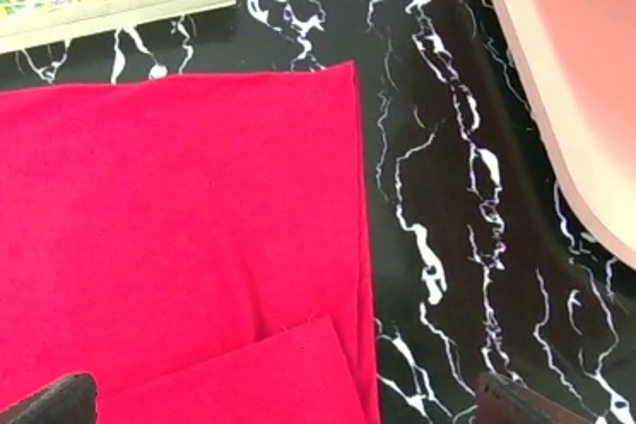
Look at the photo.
Query: The red cloth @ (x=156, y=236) right of the gripper? Return JSON.
Result: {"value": false}
Query: Distance from the jaw tips to the red cloth along the approach axis (millimeters)? Return JSON.
Result: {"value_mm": 206}
